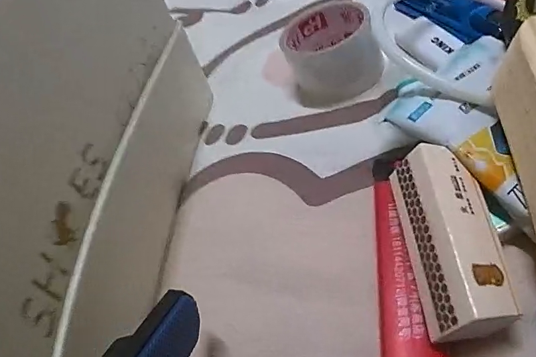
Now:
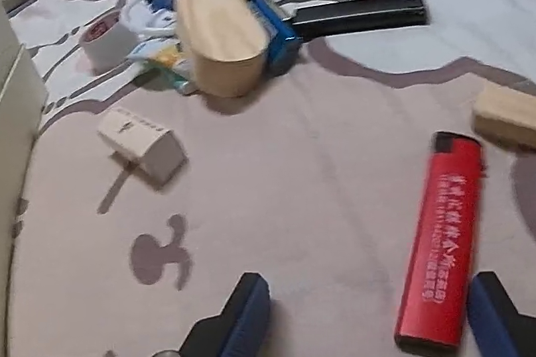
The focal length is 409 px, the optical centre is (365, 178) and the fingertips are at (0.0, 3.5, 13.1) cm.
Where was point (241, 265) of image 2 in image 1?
out of view
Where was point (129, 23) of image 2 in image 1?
[381, 39]
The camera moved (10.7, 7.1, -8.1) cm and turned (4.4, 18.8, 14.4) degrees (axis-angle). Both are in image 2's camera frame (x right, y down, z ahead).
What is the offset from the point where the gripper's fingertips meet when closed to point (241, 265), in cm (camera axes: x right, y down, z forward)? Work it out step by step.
Same point in image 1: out of view, so can't triangulate
Depth ≈ 13.6 cm
Right of the camera ≈ -4.3 cm
Down from the camera ≈ 3.0 cm
From the fingertips = (right, down, depth) - fingertips = (-4.3, 3.0, 13.6) - (0.0, 3.5, 13.1) = (-4.3, -0.5, 0.5) cm
Between the fingers? maybe
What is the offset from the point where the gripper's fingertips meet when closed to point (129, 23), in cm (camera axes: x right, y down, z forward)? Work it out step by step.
Same point in image 1: (381, 39)
Lens distortion: too large to triangulate
Depth ≈ 22.0 cm
Right of the camera ≈ -15.4 cm
Down from the camera ≈ -10.1 cm
From the fingertips = (right, down, depth) - fingertips = (-15.4, -10.1, 22.0) - (0.0, 3.5, 13.1) = (-15.4, -13.6, 8.9) cm
Between the fingers? no
